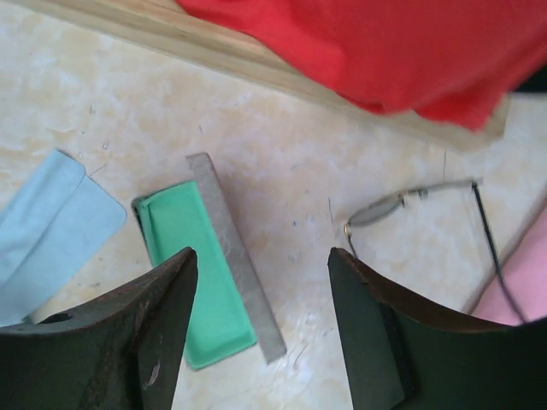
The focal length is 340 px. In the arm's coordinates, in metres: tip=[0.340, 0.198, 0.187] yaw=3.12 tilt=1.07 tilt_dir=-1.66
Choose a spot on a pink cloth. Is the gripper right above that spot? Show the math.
Pink cloth: pixel (525, 269)
Going straight down, the gripper lands at: (251, 261)
Offset right in the image ~ 0.273 m
Offset up in the image ~ -0.005 m
Image right, in the arm's axes = (cos(yaw), sin(yaw)) = (cos(3.12), sin(3.12)) = (-1.000, 0.022)
Image up, in the arm's axes = (-sin(yaw), cos(yaw)) = (-0.022, -1.000)
Move = offset right * image right + offset up * image up = 0.273 * (-1.000, 0.022) + (-0.005) * (-0.022, -1.000) = (-0.273, 0.011) m
Target = tip + move = (0.340, 0.198) + (-0.273, 0.011) = (0.067, 0.209) m
Length of the move = sqrt((-0.273)**2 + 0.011**2) = 0.273 m
Lined up (within 0.02 m)? 0.273 >= 0.02, so no
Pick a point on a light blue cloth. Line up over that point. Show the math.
Light blue cloth: pixel (61, 217)
Going straight down, the gripper lands at: (251, 261)
Offset right in the image ~ -0.170 m
Offset up in the image ~ 0.041 m
Image right, in the arm's axes = (cos(yaw), sin(yaw)) = (cos(3.12), sin(3.12)) = (-1.000, 0.022)
Image up, in the arm's axes = (-sin(yaw), cos(yaw)) = (-0.022, -1.000)
Move = offset right * image right + offset up * image up = -0.170 * (-1.000, 0.022) + 0.041 * (-0.022, -1.000) = (0.169, -0.045) m
Target = tip + move = (0.340, 0.198) + (0.169, -0.045) = (0.509, 0.153) m
Length of the move = sqrt(0.169**2 + (-0.045)**2) = 0.175 m
Lined up before the move (within 0.02 m)? 0.175 >= 0.02, so no
